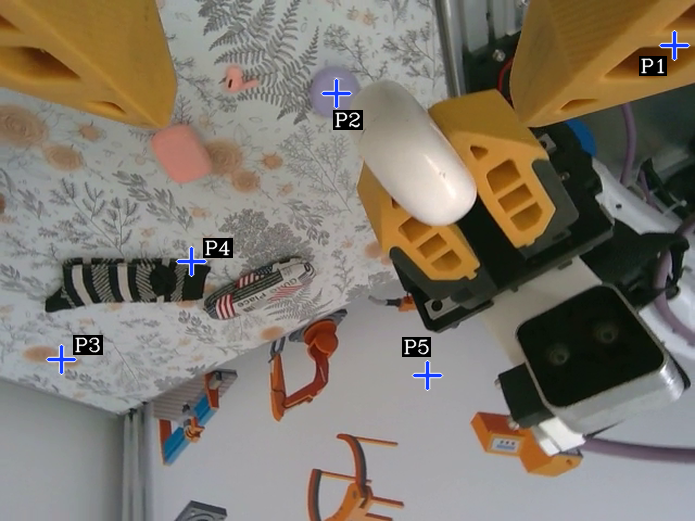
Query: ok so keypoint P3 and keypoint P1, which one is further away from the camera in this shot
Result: Keypoint P3.
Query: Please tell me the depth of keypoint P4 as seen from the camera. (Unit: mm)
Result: Approx. 549 millimetres.
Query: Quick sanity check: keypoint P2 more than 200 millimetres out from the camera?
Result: Yep.
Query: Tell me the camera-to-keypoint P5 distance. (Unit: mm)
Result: Approx. 711 millimetres.
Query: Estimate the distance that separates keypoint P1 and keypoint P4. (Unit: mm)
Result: Approx. 547 millimetres.
